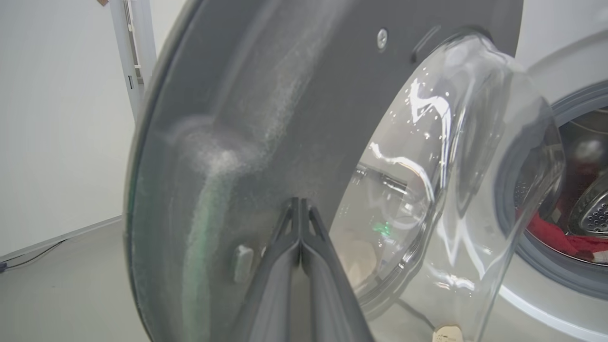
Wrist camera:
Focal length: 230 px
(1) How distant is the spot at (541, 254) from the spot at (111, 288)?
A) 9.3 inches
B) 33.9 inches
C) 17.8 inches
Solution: B
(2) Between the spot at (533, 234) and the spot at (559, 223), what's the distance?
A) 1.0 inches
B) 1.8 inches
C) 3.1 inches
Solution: B
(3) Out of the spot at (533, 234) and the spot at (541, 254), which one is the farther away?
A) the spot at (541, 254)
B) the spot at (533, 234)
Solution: B
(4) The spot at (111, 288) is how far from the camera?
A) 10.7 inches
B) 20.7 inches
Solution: B
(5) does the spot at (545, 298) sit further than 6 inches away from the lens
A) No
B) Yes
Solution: B
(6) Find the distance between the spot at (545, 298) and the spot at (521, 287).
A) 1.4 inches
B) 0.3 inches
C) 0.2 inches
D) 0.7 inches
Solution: A
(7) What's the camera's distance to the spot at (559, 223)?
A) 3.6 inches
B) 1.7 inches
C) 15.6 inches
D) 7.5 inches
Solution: C
